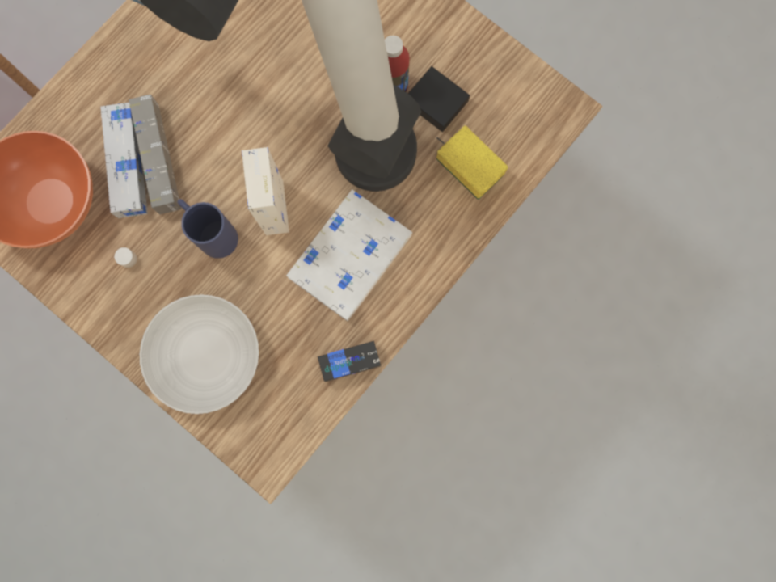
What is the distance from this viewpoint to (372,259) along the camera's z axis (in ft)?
4.12

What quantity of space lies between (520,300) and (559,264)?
14.5cm

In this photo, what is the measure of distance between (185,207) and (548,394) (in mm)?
1161

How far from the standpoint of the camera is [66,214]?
1287 mm

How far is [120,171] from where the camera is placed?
4.145 ft

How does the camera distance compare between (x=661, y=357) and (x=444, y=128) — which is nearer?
(x=444, y=128)

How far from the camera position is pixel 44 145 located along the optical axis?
1.27 m

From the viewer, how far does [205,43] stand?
1.34 meters

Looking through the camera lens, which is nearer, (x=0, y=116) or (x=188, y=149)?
(x=188, y=149)

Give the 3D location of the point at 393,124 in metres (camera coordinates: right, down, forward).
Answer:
(0.008, -0.245, 1.131)

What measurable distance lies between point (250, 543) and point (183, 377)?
33.85 inches

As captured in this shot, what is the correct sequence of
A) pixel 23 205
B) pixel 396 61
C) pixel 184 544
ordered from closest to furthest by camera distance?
pixel 396 61, pixel 23 205, pixel 184 544

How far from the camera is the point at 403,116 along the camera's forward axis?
1163 mm

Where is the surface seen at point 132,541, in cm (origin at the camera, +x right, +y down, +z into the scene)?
(-64.6, 63.4, 194.5)

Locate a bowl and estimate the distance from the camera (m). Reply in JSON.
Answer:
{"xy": [41, 189], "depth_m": 1.294}

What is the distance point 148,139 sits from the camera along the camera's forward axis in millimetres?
1264

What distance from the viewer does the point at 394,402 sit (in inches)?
78.71

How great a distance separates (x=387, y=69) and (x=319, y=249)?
1.179 ft
